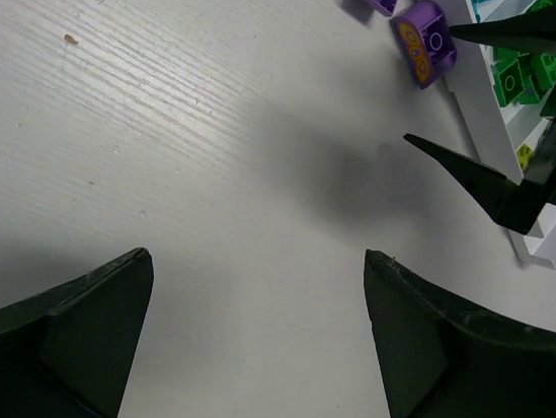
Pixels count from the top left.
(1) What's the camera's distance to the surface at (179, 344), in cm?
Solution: ~27.0 cm
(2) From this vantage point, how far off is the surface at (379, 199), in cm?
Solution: ~33.8 cm
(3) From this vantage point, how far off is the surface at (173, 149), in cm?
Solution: ~25.1 cm
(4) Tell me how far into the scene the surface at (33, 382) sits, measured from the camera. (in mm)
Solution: ~75 mm
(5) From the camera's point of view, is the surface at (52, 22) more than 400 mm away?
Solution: no
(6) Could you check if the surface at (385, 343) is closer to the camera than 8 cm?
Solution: no
